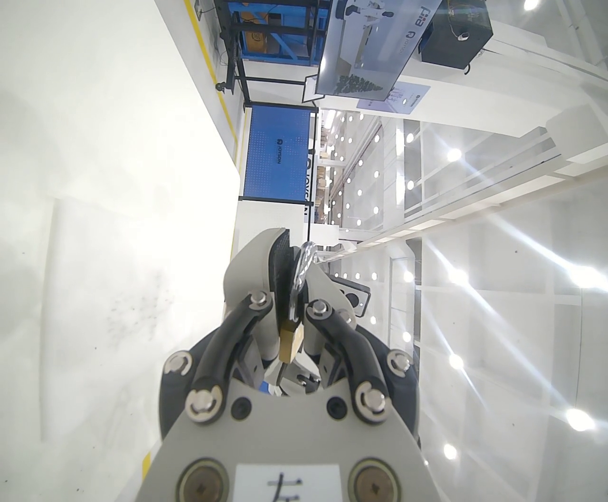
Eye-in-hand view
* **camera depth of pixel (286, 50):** 237 centimeters
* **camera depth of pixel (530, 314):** 443 centimeters
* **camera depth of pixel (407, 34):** 167 centimeters
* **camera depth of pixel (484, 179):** 525 centimeters
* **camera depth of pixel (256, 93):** 309 centimeters
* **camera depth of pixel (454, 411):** 538 centimeters
